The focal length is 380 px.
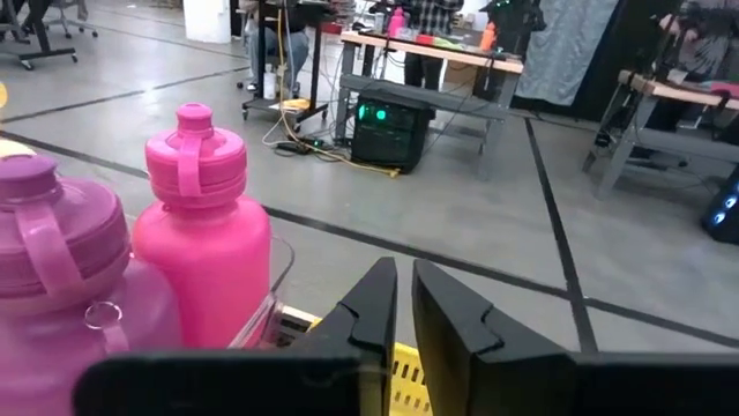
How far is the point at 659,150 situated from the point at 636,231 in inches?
27.15

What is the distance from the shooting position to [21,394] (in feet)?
0.398

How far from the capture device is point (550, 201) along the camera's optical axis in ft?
9.115

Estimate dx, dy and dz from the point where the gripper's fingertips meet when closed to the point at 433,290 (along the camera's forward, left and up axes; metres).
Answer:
(-0.026, -0.003, 0.001)

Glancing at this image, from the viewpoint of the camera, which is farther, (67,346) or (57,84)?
(57,84)

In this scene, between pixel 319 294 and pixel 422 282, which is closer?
pixel 422 282

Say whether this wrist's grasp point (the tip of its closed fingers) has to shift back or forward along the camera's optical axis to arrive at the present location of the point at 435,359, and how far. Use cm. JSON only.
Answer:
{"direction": "back", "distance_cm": 2.8}

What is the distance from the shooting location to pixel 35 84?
3.311 m

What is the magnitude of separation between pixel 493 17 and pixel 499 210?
1.608 meters

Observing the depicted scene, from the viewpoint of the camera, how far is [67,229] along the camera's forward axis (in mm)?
115

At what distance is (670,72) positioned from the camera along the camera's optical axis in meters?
2.829

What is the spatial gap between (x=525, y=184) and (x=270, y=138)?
6.829ft

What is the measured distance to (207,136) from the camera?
0.600 ft

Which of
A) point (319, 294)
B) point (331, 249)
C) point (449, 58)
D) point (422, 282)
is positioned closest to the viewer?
point (422, 282)

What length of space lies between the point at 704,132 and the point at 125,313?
3.573 m

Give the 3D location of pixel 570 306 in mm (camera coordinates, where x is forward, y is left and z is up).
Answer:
(1775, -954, -461)

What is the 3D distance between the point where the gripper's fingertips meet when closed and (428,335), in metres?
0.026

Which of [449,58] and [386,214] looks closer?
[386,214]

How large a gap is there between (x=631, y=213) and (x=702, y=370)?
3.391 metres

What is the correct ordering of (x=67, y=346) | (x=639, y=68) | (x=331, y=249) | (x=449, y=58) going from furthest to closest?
(x=639, y=68), (x=449, y=58), (x=331, y=249), (x=67, y=346)

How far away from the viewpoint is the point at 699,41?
8.997 ft

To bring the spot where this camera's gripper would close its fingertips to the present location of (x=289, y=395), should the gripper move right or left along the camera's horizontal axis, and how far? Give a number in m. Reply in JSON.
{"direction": "left", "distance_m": 0.018}

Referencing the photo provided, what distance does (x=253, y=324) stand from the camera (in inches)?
7.76

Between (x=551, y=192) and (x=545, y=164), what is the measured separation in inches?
25.23

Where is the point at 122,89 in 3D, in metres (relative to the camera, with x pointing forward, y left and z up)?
(3.531, 2.338, 1.134)

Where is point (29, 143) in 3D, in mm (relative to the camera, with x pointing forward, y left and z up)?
(2390, 2180, 420)

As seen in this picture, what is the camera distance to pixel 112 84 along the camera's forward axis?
11.777 ft
